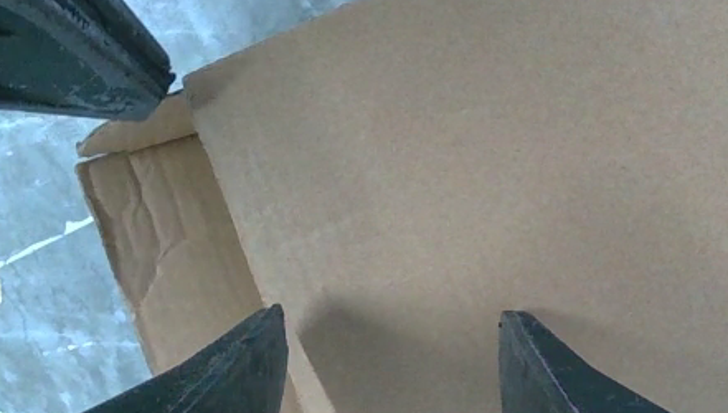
* **pixel x=104, y=147 depth (from camera):** 19.7 centimeters
* **pixel x=580, y=15 observed depth:** 13.7 centimeters
* **pixel x=373, y=327 depth estimate:** 15.3 centimeters
* **nearer of pixel x=76, y=199 and pixel x=395, y=187:** pixel x=395, y=187
* **depth at pixel x=326, y=382:** 15.7 centimeters
